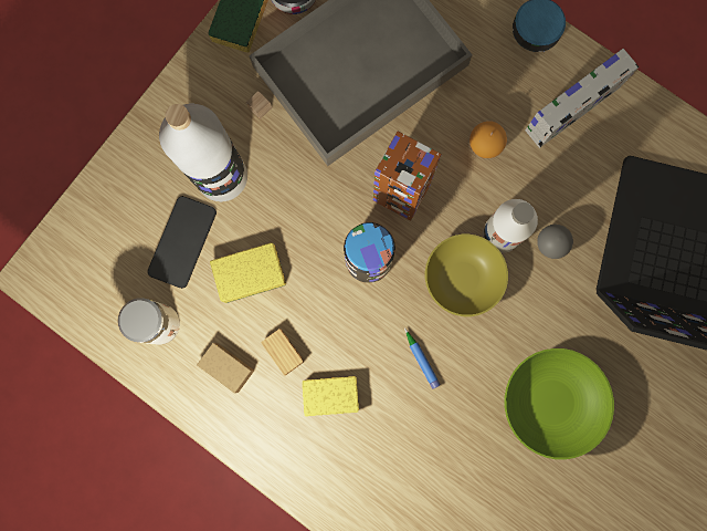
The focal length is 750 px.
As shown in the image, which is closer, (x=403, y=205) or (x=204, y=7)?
(x=403, y=205)

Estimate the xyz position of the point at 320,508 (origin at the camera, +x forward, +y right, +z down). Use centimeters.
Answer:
(120.0, -5.2, 38.7)

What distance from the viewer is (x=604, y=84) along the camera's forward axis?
119.2cm

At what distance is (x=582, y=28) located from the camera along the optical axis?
1.980 m

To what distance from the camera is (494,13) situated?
1308mm

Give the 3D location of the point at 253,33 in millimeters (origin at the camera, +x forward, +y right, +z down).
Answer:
(1291, -172, -397)

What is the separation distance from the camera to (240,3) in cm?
128.4

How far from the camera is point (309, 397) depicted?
1.184 meters

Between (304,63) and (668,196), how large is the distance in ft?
2.143

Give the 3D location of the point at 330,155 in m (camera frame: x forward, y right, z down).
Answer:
(1.232, -0.037, -0.180)

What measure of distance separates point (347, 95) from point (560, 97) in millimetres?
353

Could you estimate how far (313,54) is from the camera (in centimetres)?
129.9

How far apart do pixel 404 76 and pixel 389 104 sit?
0.184 ft

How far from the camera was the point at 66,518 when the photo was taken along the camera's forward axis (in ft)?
5.994

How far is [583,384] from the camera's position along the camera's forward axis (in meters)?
1.211

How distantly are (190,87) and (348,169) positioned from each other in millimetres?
309

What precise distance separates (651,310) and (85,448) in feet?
4.484

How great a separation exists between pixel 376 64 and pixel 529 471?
0.723 meters

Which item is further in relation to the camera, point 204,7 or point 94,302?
point 204,7

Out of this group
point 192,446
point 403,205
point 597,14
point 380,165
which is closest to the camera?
point 380,165

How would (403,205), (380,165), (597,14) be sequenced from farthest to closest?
(597,14) → (403,205) → (380,165)

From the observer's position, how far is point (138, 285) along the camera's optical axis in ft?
4.107
